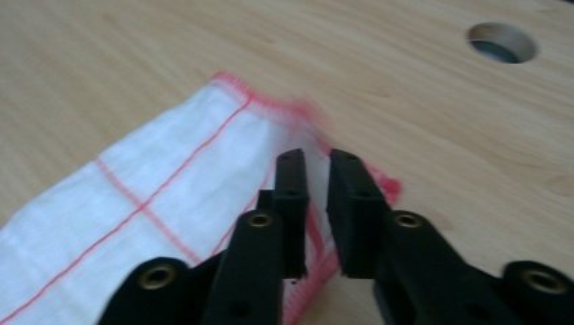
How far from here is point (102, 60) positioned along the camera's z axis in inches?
8.74

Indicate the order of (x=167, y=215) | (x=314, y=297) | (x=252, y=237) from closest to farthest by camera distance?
(x=252, y=237) → (x=314, y=297) → (x=167, y=215)

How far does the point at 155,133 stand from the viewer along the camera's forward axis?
18.2 cm

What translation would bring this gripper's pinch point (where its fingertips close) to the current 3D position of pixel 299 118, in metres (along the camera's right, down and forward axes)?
(0.000, -0.034, 0.074)

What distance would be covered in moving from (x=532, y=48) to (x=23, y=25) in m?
0.41

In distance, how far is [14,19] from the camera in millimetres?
253

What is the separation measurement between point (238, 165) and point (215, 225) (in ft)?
0.12

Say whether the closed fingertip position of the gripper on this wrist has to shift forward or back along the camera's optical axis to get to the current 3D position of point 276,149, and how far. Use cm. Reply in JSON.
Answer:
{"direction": "forward", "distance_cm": 6.1}

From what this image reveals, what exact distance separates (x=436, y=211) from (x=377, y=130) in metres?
0.06

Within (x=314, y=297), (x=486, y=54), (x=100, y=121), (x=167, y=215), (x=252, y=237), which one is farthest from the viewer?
(x=486, y=54)

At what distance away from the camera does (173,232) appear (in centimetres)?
14.9

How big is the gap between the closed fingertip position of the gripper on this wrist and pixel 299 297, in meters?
0.06

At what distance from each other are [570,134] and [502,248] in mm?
94

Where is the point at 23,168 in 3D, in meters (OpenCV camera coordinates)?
(-0.155, 0.004, 0.172)

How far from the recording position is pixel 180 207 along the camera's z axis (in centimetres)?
15.5

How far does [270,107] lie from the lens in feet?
0.63

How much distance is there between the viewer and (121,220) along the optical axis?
15.3 cm

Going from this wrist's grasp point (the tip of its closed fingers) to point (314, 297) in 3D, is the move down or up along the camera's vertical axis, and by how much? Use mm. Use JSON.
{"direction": "down", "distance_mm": 54}

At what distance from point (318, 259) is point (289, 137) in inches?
3.05

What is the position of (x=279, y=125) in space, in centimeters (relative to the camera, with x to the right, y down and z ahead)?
(-0.4, -2.3, 18.3)

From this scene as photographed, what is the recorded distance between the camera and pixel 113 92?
0.667 feet

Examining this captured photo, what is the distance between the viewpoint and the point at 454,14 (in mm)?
243

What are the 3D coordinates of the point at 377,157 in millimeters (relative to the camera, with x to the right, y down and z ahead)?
(52, -3, 170)

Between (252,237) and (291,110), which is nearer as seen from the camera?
(252,237)

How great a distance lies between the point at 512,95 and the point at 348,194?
0.18 m

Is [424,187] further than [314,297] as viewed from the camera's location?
Yes
